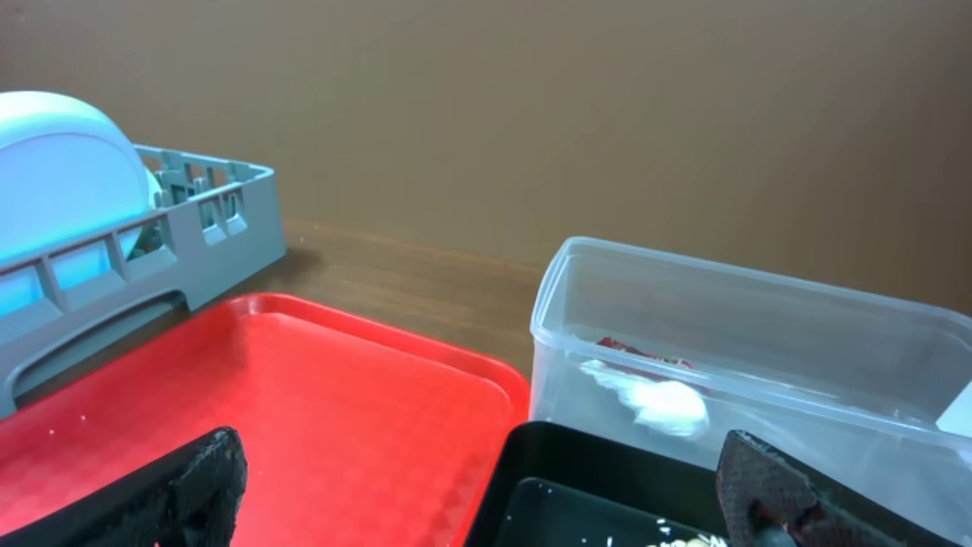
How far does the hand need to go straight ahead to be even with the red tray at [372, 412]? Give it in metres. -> Roughly 0.22 metres.
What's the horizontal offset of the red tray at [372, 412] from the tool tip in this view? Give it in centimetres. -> 8 centimetres left.
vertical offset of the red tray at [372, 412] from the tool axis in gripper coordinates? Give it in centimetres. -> 17 centimetres down.
